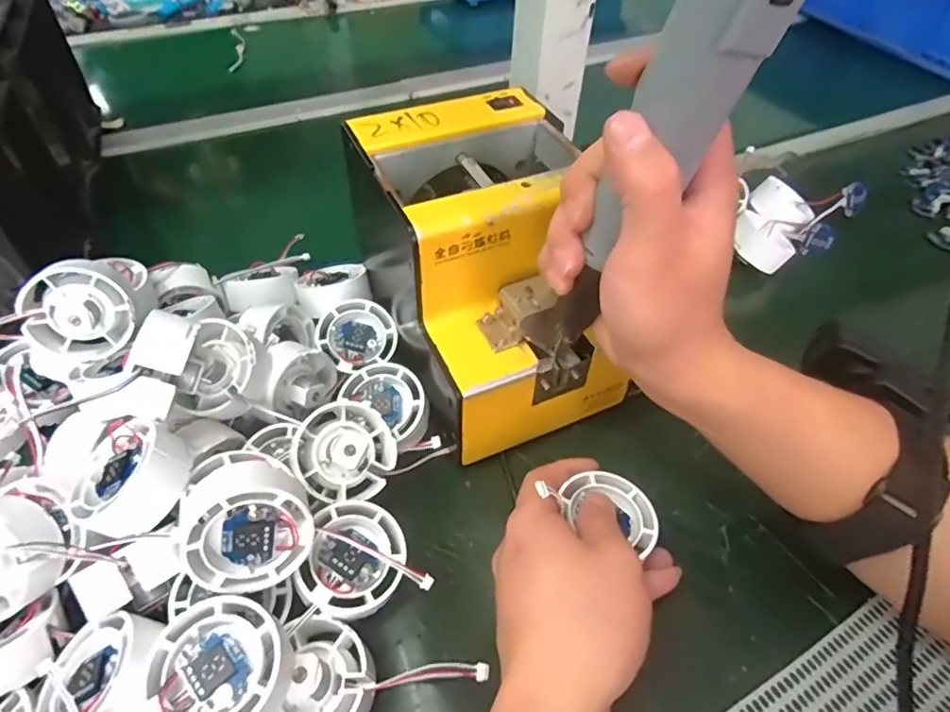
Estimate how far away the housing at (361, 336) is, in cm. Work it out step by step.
Opposite edges: (314, 336), (398, 336)
Physical size ~ 5.8 cm
Apparent size = 398 - 314 = 84 px
Focal length ~ 560 px
Distance from the camera = focal length * physical size / apparent size = 560 * 5.8 / 84 = 38.7 cm
